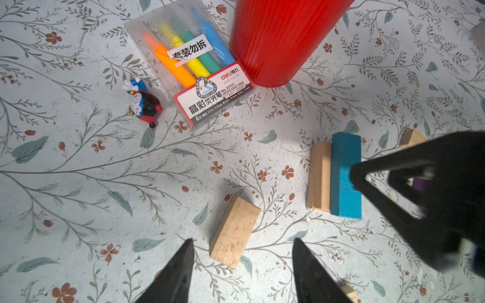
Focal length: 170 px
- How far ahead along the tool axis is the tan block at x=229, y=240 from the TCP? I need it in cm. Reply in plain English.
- Projected onto the approach axis, the distance from the fingertips to the tan block at x=229, y=240 comes to 5.4 centimetres.
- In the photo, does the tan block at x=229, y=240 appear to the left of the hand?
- Yes
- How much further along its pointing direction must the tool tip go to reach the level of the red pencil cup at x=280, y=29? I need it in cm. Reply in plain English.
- Counting only the direction the gripper points, the red pencil cup at x=280, y=29 is ahead of the jaw tips by 12.1 centimetres.
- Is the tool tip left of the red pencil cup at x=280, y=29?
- Yes
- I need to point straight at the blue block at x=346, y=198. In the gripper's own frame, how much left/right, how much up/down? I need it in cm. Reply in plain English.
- The alignment correction needed for the blue block at x=346, y=198 in the gripper frame is 11.5 centimetres to the right and 3.8 centimetres down.
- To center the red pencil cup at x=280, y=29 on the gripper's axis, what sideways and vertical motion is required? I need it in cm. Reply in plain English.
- To center the red pencil cup at x=280, y=29 on the tool axis, the gripper moves 3.6 centimetres to the right and 11.1 centimetres up.
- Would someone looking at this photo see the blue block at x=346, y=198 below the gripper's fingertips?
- No.
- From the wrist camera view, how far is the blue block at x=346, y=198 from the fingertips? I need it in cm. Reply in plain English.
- The distance separating the blue block at x=346, y=198 from the fingertips is 14.6 centimetres.
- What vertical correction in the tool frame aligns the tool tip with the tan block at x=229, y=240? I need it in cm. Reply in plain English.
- For the arm to point straight at the tan block at x=229, y=240, its up/down shift in gripper coordinates is 6.3 centimetres down.
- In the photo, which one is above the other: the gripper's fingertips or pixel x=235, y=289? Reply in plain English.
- In the photo, the gripper's fingertips are above pixel x=235, y=289.
